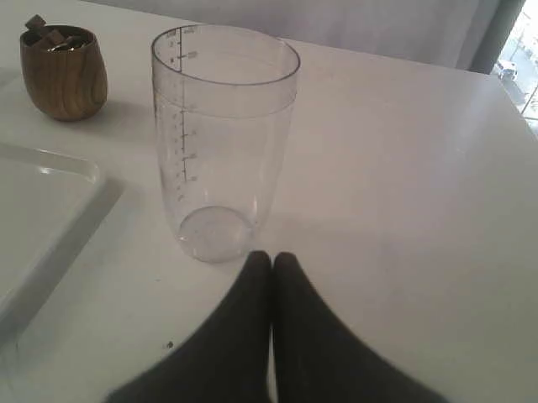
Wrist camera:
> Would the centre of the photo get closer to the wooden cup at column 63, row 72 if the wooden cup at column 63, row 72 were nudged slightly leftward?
no
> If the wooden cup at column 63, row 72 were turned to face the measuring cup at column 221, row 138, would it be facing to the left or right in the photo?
right
